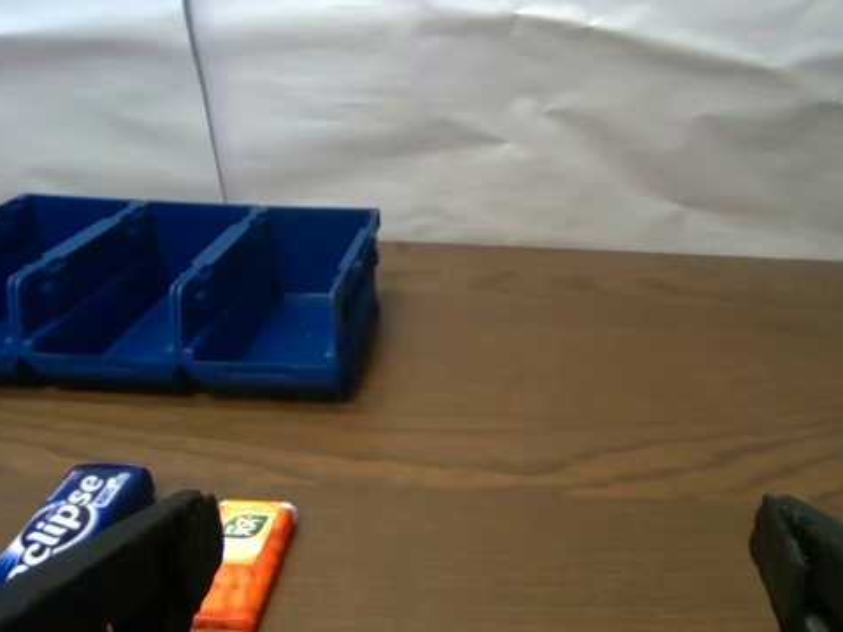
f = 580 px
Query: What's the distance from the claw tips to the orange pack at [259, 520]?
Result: approximately 21.9 centimeters
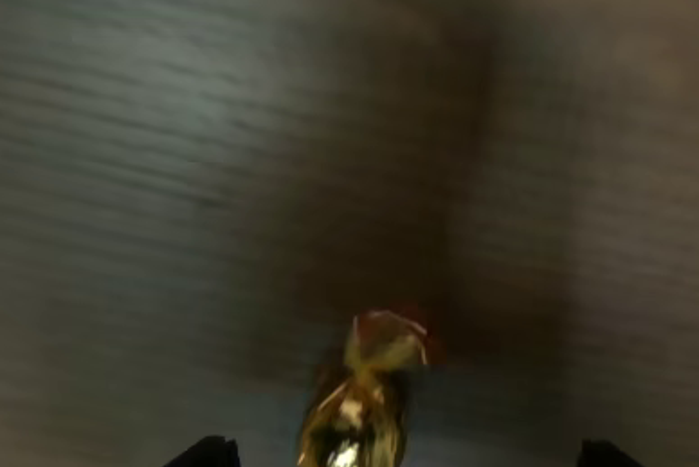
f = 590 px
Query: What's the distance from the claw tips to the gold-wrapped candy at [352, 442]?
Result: approximately 1.3 centimeters
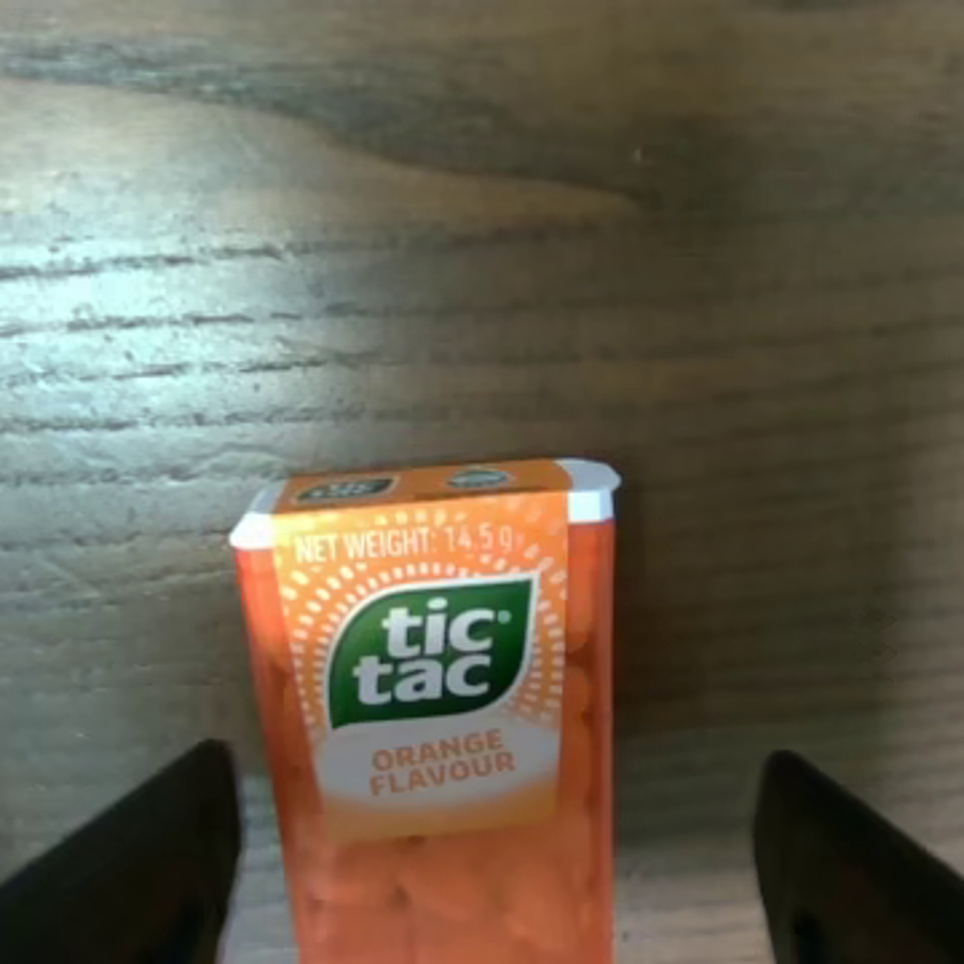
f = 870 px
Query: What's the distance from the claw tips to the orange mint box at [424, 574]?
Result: approximately 3.1 centimeters
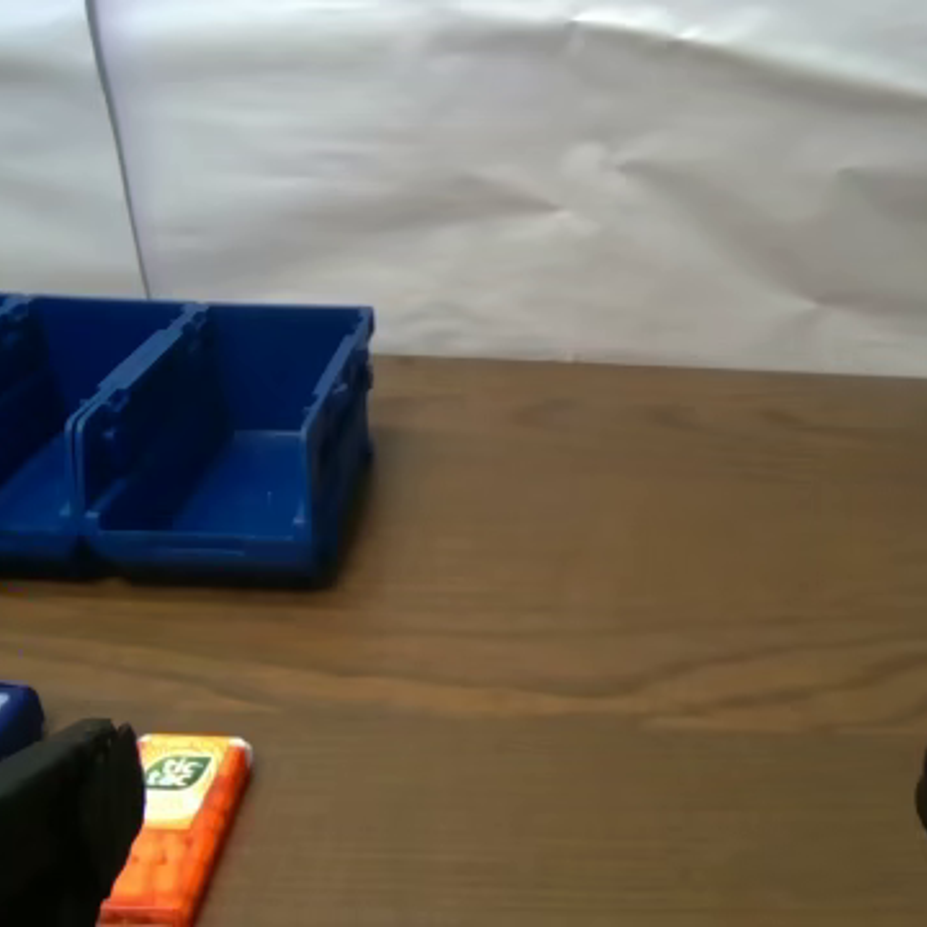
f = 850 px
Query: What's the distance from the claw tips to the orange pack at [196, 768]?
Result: approximately 21.7 centimeters
